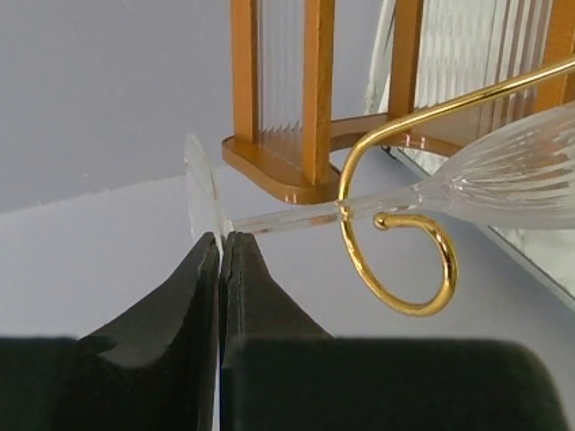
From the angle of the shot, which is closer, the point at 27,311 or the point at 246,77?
the point at 246,77

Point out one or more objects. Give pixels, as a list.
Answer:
- wine glass [572,166]

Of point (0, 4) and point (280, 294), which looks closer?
point (280, 294)

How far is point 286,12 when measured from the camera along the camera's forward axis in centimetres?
32.2

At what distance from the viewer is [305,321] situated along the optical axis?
8.6 centimetres

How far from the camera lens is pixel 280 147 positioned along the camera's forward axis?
34.1 centimetres

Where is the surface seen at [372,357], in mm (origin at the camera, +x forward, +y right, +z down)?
(34, 5, 9)

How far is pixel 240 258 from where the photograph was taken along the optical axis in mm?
120

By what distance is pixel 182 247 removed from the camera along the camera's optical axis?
0.547m

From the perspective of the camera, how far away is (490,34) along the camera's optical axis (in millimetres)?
511

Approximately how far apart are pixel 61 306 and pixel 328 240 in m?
0.277

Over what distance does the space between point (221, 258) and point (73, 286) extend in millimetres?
411

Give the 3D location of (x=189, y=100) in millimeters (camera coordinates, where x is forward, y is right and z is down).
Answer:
(588, -111, -129)

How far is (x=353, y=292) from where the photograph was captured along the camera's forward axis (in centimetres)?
52.8

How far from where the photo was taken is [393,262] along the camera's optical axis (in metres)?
0.570

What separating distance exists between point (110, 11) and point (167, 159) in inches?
7.36

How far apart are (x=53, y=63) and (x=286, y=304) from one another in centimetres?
48.0

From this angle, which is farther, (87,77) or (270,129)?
(87,77)
